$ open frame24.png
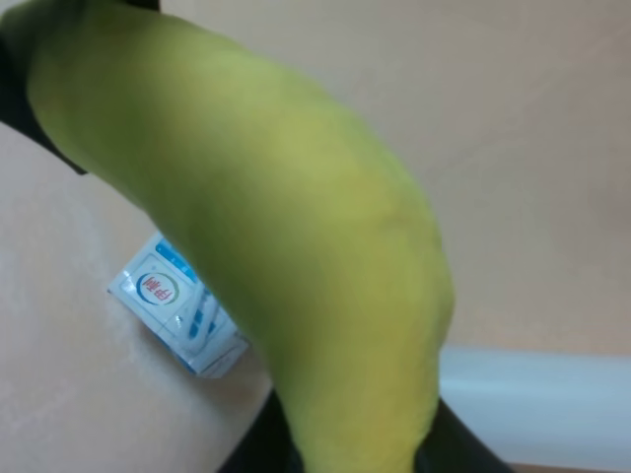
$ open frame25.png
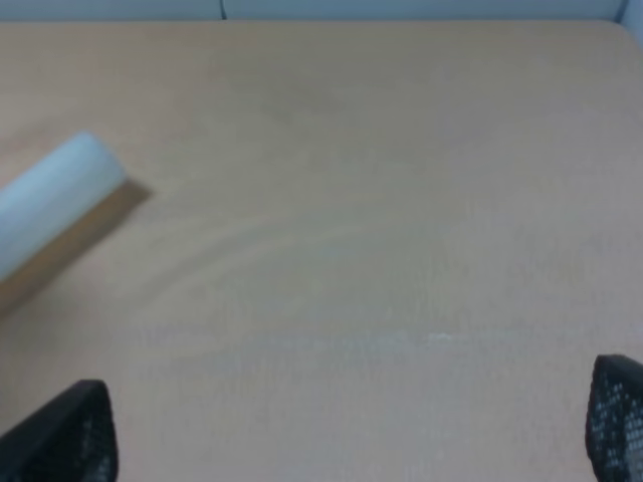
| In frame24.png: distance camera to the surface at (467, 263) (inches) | 12.0 |
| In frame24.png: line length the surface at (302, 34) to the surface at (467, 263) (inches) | 6.4 |
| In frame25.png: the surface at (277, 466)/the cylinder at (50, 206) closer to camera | surface at (277, 466) |
